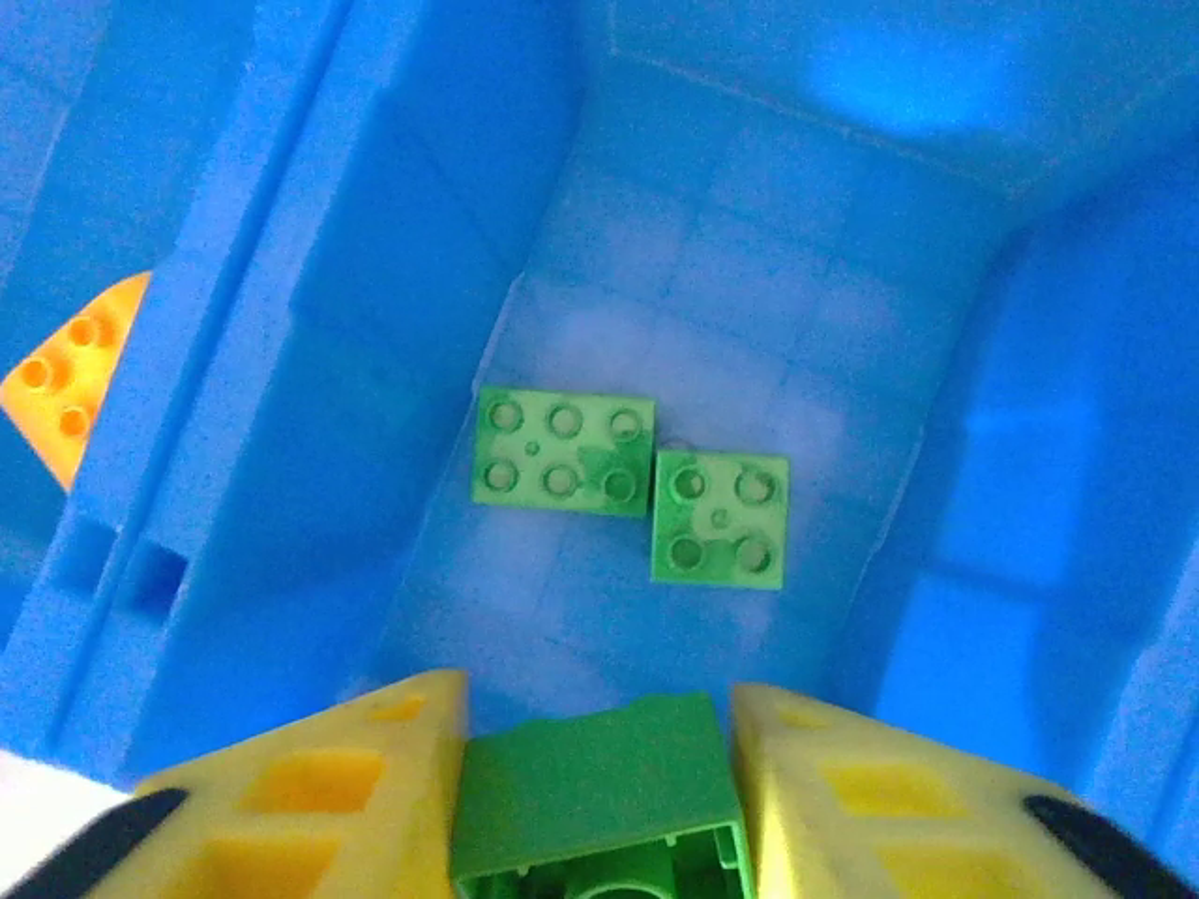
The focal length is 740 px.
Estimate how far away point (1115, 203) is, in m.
0.158
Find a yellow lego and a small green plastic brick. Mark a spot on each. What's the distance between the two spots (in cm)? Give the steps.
Yellow lego: pixel (51, 394), depth ~ 18.4 cm
Small green plastic brick: pixel (551, 450), depth ~ 19.7 cm
Difference across the image ~ 12.7 cm
Depth difference = 19.7 - 18.4 = 1.3 cm
Distance = sqrt(difference across the image**2 + depth difference**2) = sqrt(12.7**2 + 1.3**2) = 12.8 cm
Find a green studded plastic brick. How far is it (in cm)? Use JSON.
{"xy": [609, 804], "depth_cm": 7.5}
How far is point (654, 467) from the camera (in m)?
0.196
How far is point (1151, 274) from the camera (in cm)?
13.6
